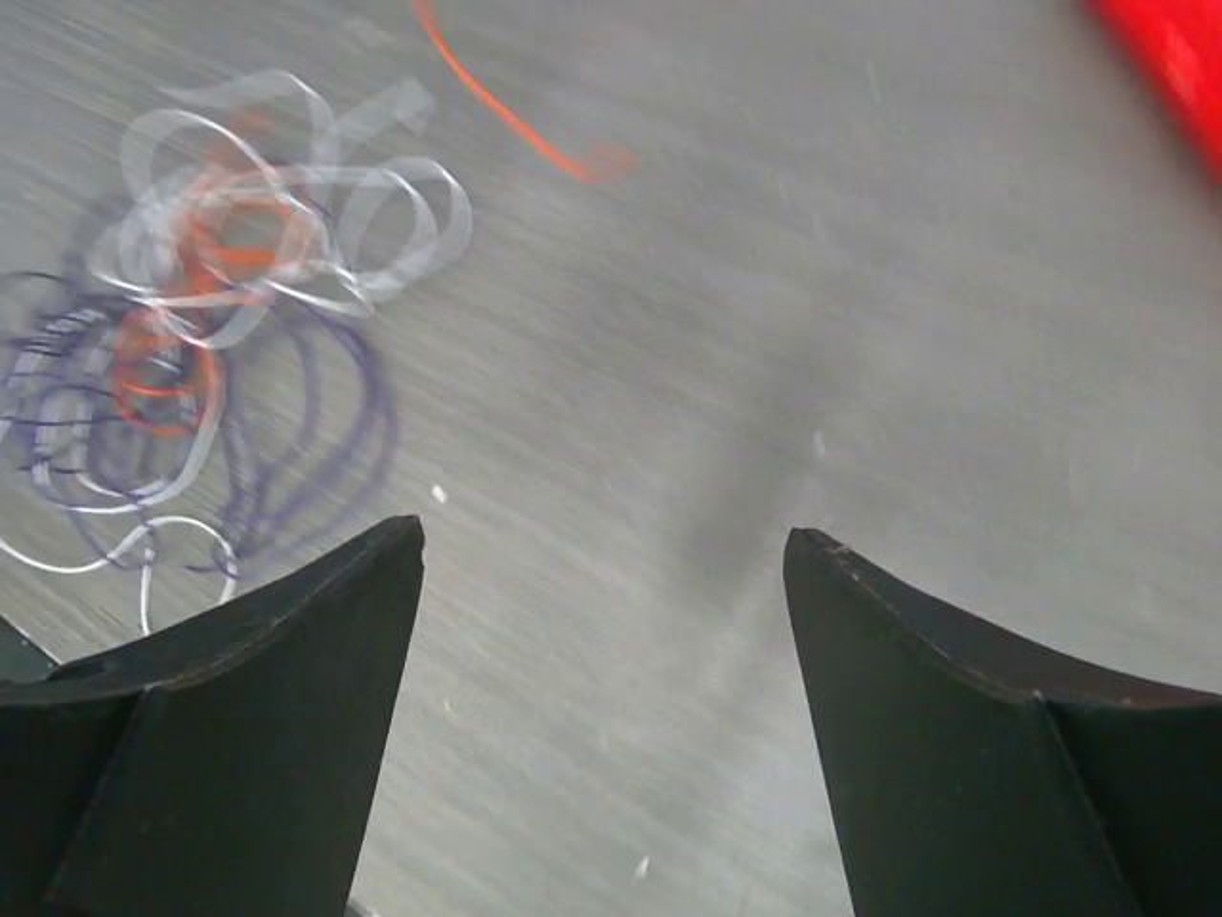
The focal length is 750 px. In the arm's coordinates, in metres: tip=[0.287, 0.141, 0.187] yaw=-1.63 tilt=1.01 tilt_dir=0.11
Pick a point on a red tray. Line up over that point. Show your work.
Red tray: at (1173, 37)
Spot straight below the gripper: (713, 547)
Error right in the image ≈ 0.162 m
Error up in the image ≈ 0.172 m
Image right, in the arm's axes = (cos(yaw), sin(yaw)) = (cos(-1.63), sin(-1.63)) = (-0.059, -0.998)
Image up, in the arm's axes = (-sin(yaw), cos(yaw)) = (0.998, -0.059)
Move = error right × image right + error up × image up = 0.162 × (-0.059, -0.998) + 0.172 × (0.998, -0.059) = (0.162, -0.172) m
New position = tip + move = (0.287, 0.141) + (0.162, -0.172) = (0.449, -0.031) m
Distance to move = √(0.162² + (-0.172)²) = 0.236 m
Lined up already (within 0.02 m)? 0.236 ≥ 0.02, so no
